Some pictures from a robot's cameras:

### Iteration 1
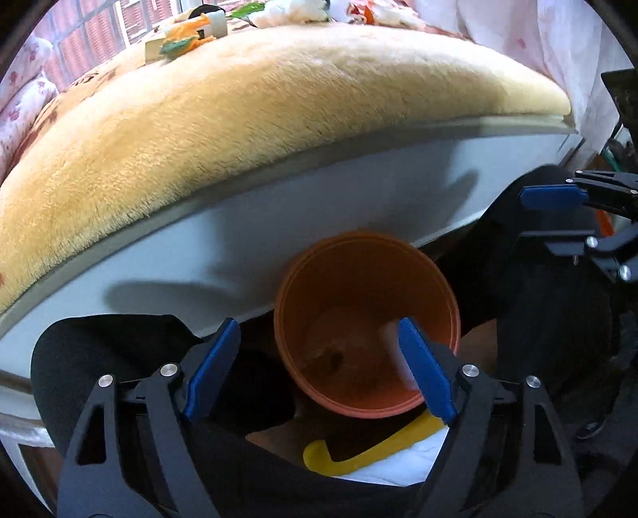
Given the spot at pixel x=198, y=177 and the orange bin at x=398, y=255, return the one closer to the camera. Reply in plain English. the spot at pixel x=198, y=177
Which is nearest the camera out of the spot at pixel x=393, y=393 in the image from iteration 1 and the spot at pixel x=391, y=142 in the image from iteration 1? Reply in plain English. The spot at pixel x=391, y=142 in the image from iteration 1 is in front.
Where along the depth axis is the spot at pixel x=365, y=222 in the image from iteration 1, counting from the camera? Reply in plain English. Depth: 0.326 metres.

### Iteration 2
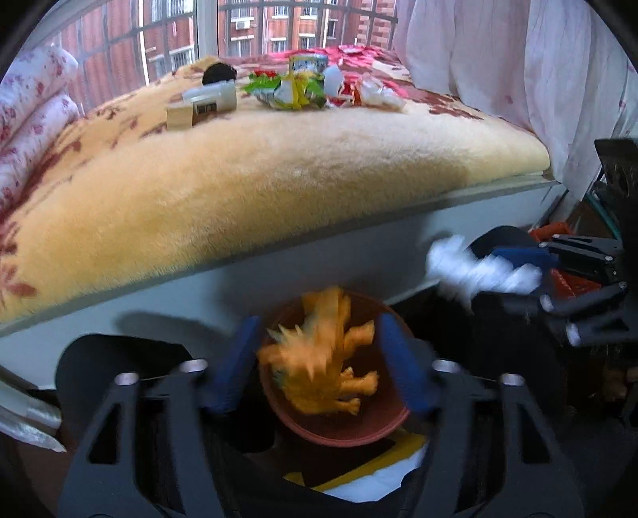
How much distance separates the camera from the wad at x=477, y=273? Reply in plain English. The camera is 0.134 metres from the wad at x=477, y=273.
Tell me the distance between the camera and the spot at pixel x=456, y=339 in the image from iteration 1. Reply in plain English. I'd say 0.278 metres.

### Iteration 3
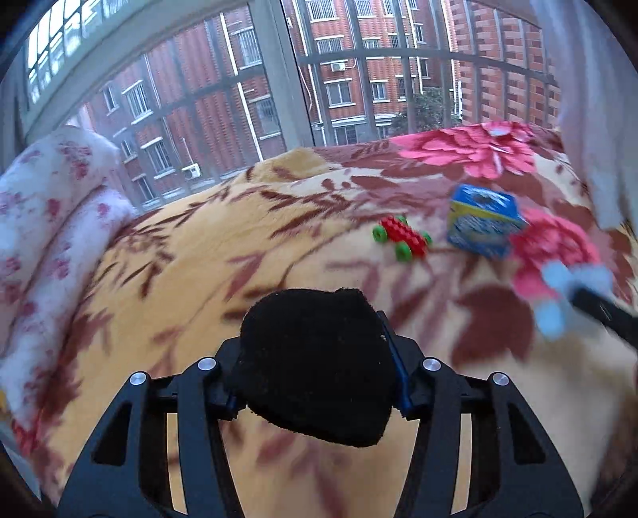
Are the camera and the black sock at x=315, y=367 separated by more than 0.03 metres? yes
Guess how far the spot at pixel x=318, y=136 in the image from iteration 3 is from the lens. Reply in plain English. About 0.491 metres.
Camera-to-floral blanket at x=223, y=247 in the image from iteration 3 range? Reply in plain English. About 0.315 metres.

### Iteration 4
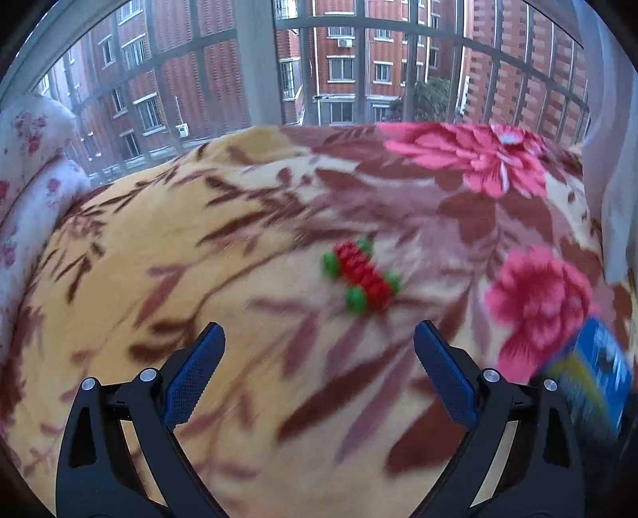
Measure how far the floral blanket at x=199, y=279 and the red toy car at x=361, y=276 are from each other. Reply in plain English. Best guess: 0.140 metres.
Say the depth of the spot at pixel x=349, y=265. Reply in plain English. The camera is 0.186 metres from the spot at pixel x=349, y=265.
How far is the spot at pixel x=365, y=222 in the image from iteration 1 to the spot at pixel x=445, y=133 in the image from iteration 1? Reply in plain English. roughly 0.166 metres
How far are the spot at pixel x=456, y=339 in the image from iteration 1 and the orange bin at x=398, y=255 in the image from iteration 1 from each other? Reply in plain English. 0.147 metres or so.
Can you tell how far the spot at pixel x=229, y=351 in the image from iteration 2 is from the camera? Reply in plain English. Depth: 0.085 metres.
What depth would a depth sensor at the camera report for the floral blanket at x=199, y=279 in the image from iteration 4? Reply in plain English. Depth: 0.200 metres.
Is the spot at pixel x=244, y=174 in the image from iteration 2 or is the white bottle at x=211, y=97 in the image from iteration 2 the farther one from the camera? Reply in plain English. That's the white bottle at x=211, y=97 in the image from iteration 2.
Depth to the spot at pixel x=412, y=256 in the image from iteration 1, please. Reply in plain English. Close to 0.330 metres.
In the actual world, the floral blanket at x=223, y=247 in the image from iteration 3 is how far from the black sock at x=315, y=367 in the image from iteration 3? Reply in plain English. ~0.281 metres
